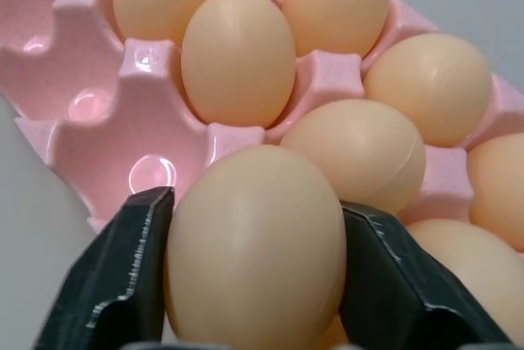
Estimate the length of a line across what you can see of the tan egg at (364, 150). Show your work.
Physical size ~ 3.7 cm
Edges: (319, 109), (414, 195)
Apparent size = sqrt((414 - 319)**2 + (195 - 109)**2) = 128 px
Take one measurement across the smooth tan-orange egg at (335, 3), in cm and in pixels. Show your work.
Physical size ~ 3.9 cm
Edges: (283, 3), (388, 3)
Apparent size = 388 - 283 = 105 px
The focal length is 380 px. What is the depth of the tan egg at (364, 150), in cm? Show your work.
Distance = focal length * physical size / apparent size = 380 * 3.7 / 128 = 11.0 cm
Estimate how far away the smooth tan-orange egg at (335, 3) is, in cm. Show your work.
Distance = focal length * physical size / apparent size = 380 * 3.9 / 105 = 14.1 cm
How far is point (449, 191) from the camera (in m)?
0.115
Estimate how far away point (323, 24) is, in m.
0.136
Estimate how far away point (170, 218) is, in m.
0.092
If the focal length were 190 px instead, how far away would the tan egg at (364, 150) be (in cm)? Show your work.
Distance = focal length * physical size / apparent size = 190 * 3.7 / 128 = 5.5 cm
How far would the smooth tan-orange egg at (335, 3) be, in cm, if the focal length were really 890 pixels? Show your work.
Distance = focal length * physical size / apparent size = 890 * 3.9 / 105 = 33.1 cm
